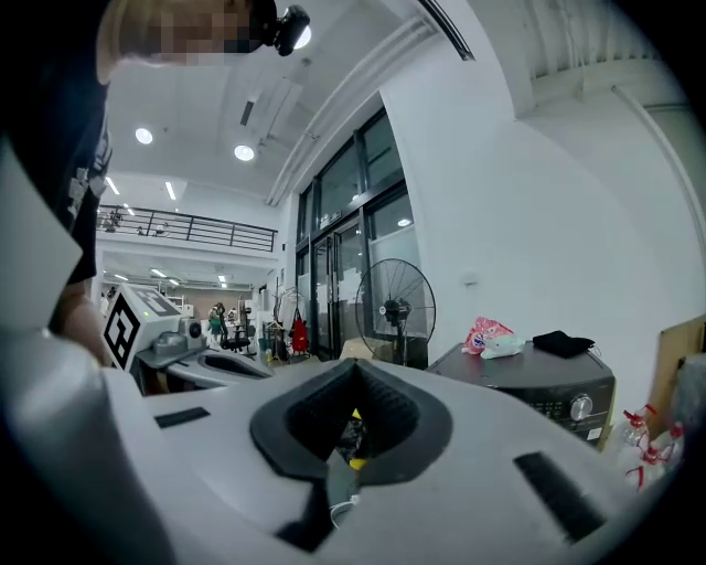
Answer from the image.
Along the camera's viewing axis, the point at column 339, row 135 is 2.99 m out.
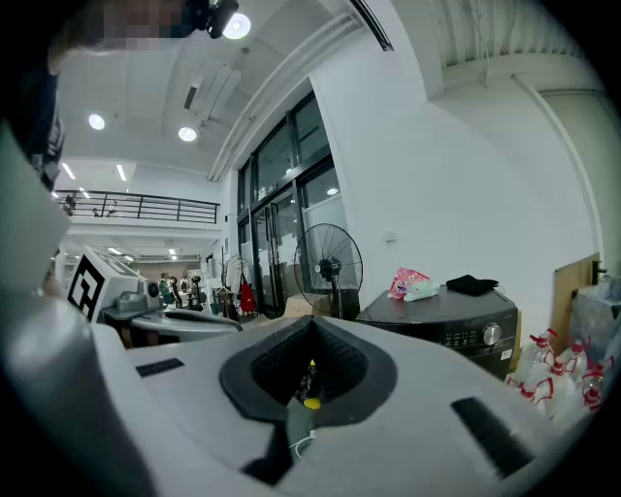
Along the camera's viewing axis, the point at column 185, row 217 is 3.81 m out.
